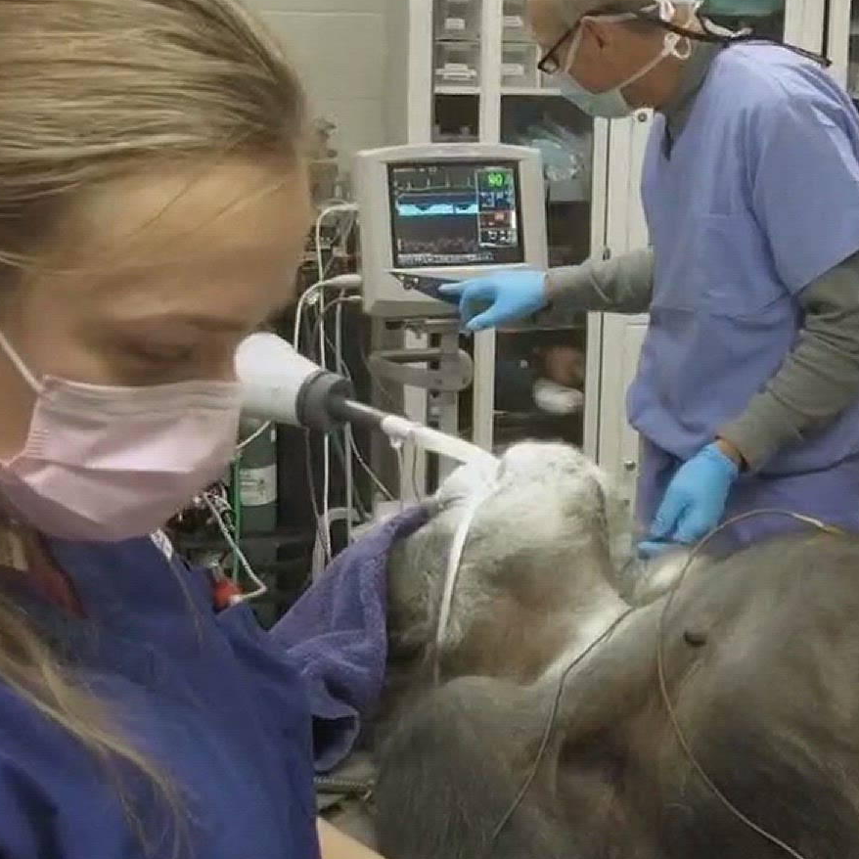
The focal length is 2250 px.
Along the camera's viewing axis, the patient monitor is 343cm out.
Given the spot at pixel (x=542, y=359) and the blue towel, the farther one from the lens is the spot at pixel (x=542, y=359).
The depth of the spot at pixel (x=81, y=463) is 168cm.
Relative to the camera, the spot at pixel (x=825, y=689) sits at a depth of 177cm.
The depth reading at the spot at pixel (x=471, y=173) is 344cm.
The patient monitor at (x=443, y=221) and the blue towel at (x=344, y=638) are 125cm apart.
